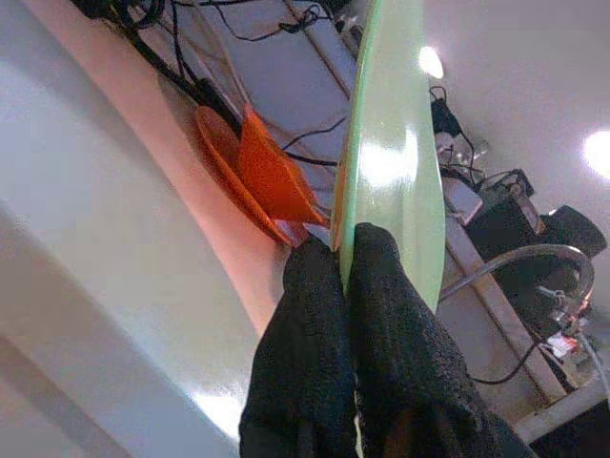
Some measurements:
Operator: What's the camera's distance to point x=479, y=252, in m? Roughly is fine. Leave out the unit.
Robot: 0.72
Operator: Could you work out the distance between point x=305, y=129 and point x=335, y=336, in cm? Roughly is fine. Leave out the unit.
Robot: 61
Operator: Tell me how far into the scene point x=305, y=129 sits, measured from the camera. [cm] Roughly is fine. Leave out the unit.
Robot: 65
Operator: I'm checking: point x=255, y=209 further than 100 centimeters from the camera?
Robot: no
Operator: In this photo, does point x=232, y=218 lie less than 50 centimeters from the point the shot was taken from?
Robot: yes
